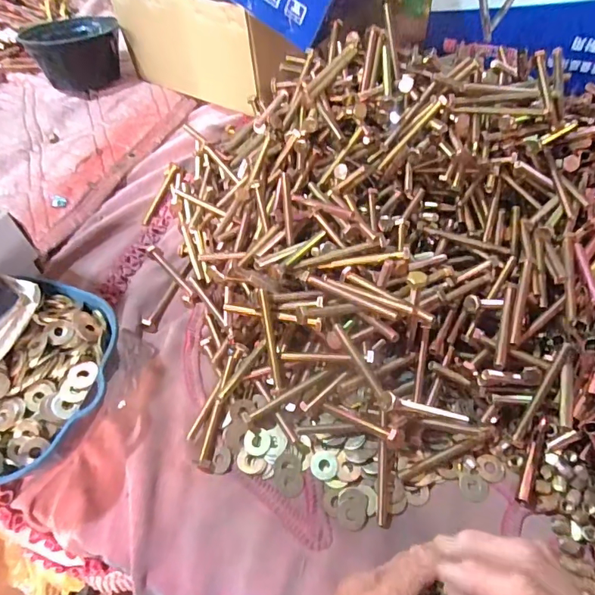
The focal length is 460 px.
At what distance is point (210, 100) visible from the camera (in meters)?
0.75

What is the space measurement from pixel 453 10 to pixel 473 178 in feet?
1.04

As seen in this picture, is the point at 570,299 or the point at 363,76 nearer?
the point at 570,299

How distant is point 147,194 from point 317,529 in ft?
1.54

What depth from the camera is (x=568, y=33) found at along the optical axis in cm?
69.4

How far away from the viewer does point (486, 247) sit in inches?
20.48

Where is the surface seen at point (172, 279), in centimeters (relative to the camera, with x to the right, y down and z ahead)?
(-14.8, -2.1, 55.1)

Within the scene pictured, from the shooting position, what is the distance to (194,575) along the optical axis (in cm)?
38.0

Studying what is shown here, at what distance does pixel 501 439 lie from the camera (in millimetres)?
434

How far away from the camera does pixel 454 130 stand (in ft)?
1.81

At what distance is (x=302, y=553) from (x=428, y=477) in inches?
5.09

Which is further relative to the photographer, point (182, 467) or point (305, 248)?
point (305, 248)

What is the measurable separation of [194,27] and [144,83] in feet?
0.58

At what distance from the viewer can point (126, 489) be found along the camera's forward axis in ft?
1.37

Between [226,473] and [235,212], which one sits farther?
[235,212]

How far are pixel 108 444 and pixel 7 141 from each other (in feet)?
1.78

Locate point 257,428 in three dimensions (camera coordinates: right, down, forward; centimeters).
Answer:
(-3.8, 12.2, 43.4)

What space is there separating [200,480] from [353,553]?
0.15 m

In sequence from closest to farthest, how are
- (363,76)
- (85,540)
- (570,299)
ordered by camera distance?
(85,540), (570,299), (363,76)

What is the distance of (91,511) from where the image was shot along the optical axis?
0.41 meters

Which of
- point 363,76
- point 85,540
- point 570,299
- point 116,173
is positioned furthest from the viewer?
point 116,173

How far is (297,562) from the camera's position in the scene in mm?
384

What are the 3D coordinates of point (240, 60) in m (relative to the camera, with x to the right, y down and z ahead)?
(-0.080, -0.332, 0.648)
